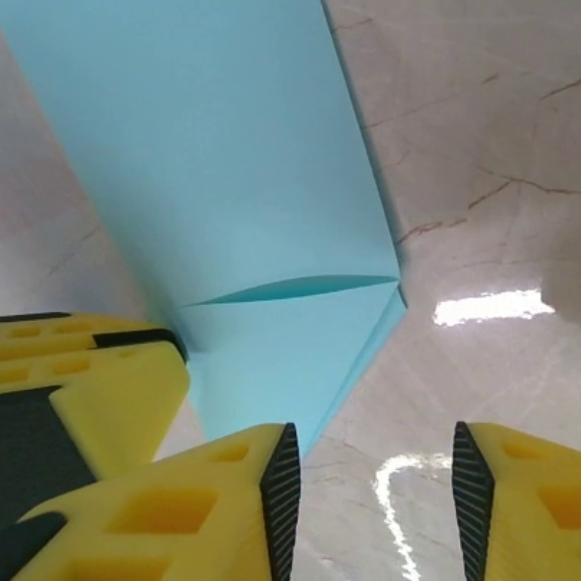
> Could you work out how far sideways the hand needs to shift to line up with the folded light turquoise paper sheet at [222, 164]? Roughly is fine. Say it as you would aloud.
Left: four centimetres
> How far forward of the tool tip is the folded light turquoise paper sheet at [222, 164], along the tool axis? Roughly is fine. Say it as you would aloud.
Six centimetres
